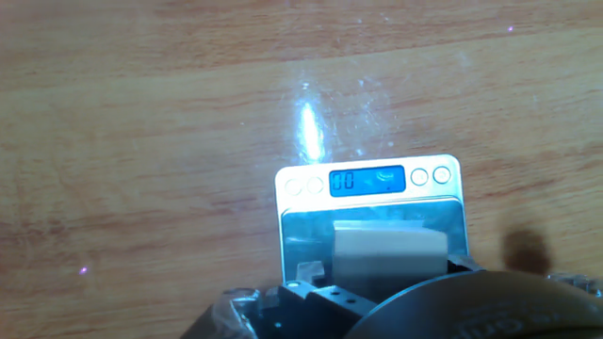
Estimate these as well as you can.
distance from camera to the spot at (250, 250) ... 26.4 centimetres
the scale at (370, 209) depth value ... 25.2 centimetres
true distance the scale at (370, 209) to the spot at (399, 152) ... 4.2 centimetres
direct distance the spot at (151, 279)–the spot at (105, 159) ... 8.0 centimetres
